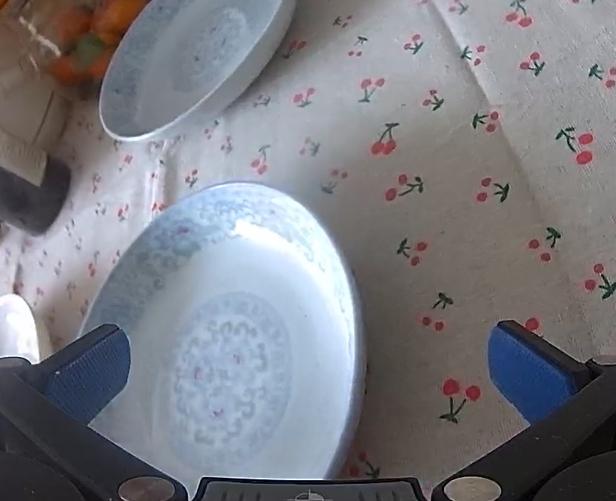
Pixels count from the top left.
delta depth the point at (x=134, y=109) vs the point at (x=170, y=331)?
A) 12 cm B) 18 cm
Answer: A) 12 cm
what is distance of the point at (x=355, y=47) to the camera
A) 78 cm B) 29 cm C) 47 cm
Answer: B) 29 cm
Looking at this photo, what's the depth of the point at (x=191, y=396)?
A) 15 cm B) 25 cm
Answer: B) 25 cm
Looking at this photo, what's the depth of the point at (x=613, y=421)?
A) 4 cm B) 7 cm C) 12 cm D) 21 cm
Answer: B) 7 cm
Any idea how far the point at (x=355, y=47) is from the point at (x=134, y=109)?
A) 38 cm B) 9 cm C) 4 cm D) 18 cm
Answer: D) 18 cm
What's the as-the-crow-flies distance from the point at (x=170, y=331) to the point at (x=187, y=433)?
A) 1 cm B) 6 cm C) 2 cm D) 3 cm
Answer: B) 6 cm
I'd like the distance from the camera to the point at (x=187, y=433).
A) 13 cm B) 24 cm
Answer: B) 24 cm
